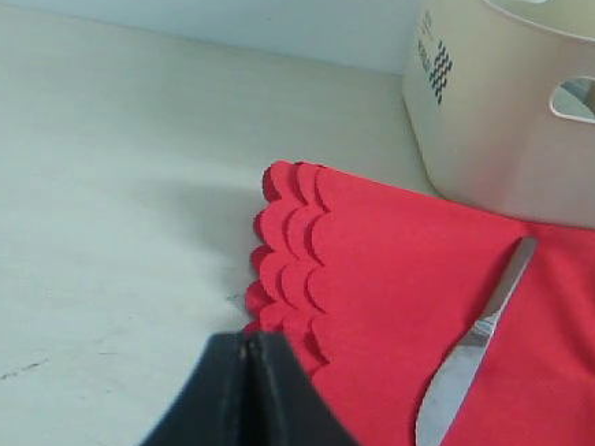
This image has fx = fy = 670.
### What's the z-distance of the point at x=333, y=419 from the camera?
Approx. 0.089 m

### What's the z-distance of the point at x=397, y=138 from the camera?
Approx. 0.573 m

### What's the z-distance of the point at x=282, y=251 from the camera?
Approx. 0.410 m

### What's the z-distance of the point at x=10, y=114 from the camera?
Approx. 0.496 m

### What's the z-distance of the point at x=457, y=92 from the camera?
Approx. 0.479 m

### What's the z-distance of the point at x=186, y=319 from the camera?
Approx. 0.367 m

